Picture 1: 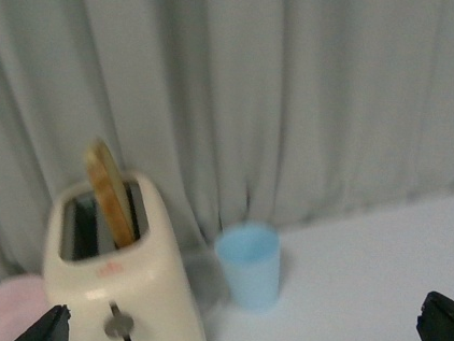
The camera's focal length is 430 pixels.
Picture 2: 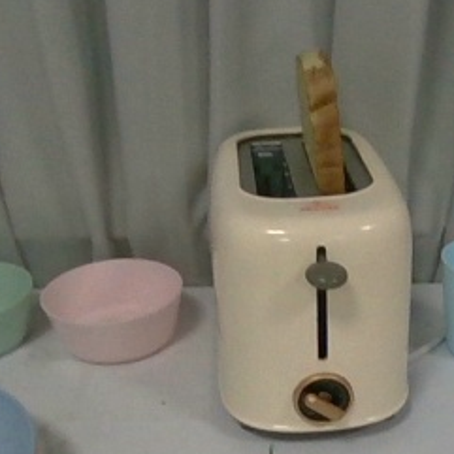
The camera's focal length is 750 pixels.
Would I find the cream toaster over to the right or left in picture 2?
right

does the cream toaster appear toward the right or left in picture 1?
left

